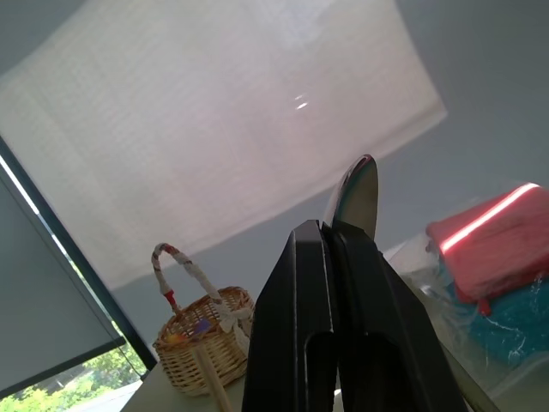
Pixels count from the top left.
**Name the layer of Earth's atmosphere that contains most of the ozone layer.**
Most of the ozone layer is in the stratosphere.

**At what distance from the camera does the surface at [422, 92] appear? Tell me briefly.**
Roughly 70.3cm from the viewpoint.

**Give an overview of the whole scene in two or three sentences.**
The view is tilted, with a black gripper in the foreground holding a thin object with a rounded, shiny end. A wicker basket with a wrapped handle sits to its left, and red and blue items with clear plastic are to its right. Behind them are a grey wall with a large pale panel and, at the far left, a window with a partly lowered dark blind and greenery outside.

**What's the depth to the surface at [390, 57]? Tell me briefly.**
Around 69.7cm.

**Taking depth into account, what's the distance between the surface at [346, 27] and the point near [356, 193]? Tell me briefly.**
Estimated: 71.6cm.

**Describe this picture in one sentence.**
A black gripper holds a rounded, shiny object in a tilted view of a room with a wicker basket on the left and red and blue items in clear plastic on the right.

**Which is nearest the camera out of the point near [356, 193] and the surface at [284, 202]? Tell me briefly.**
The closer one is the point near [356, 193].

